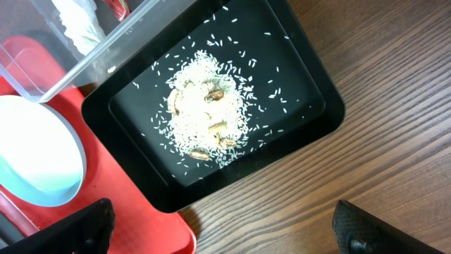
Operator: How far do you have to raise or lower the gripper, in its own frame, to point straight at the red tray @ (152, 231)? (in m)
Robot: down by 0.244 m
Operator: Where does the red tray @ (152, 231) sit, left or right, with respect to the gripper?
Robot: left
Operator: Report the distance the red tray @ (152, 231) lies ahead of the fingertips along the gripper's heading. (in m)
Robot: 0.198 m
